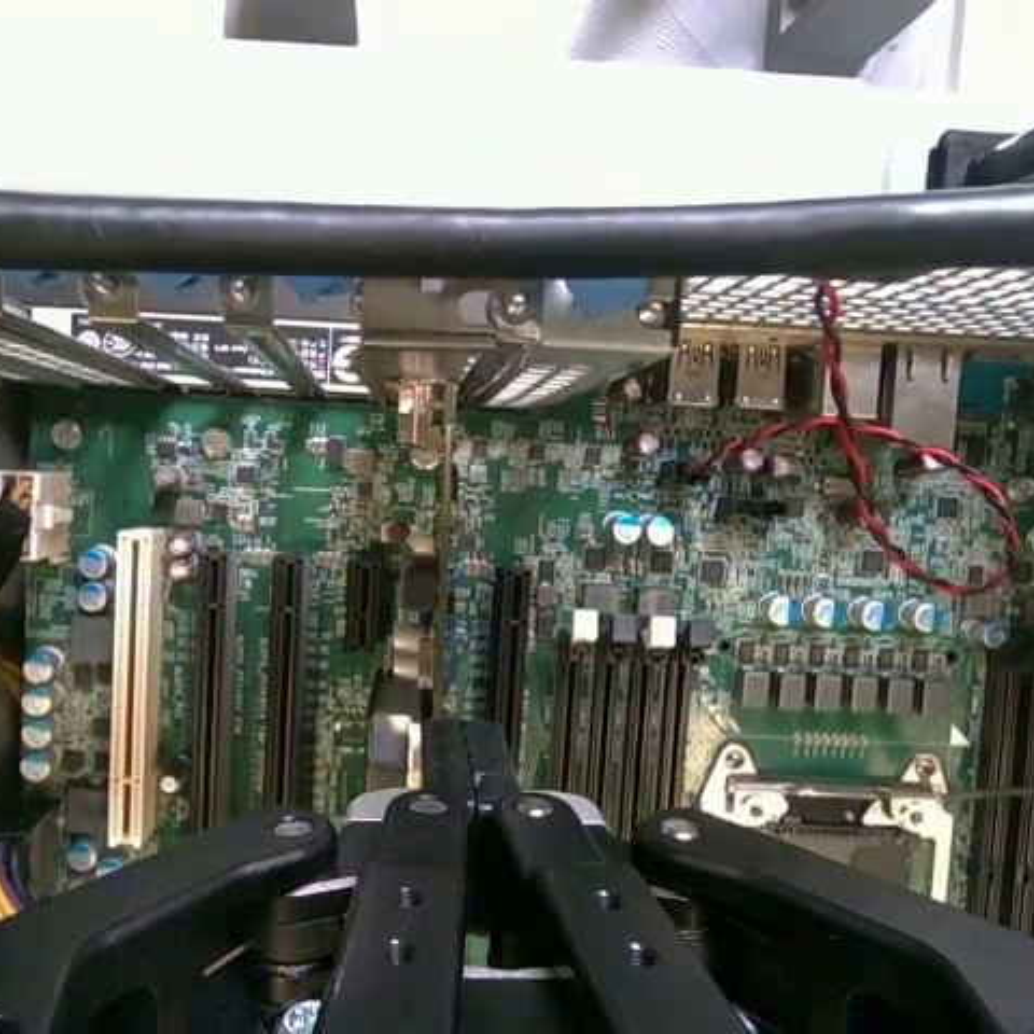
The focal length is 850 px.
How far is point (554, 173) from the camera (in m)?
0.083
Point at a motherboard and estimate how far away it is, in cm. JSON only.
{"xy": [673, 636], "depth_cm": 22.0}
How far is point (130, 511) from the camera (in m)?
0.237
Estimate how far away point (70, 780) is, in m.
0.238
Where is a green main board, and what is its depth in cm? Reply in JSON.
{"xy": [328, 479], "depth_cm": 23.8}
